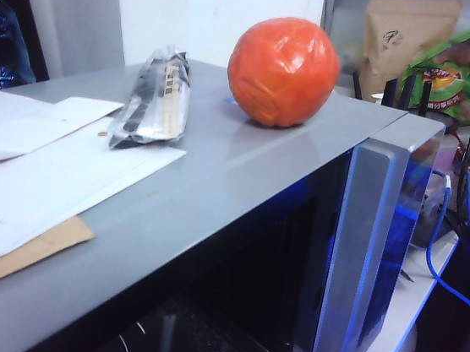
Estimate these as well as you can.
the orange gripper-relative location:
Right 5.7 centimetres / up 1.5 centimetres / forward 17.5 centimetres.
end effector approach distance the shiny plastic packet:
22.5 centimetres.
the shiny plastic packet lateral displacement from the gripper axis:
Left 3.7 centimetres.
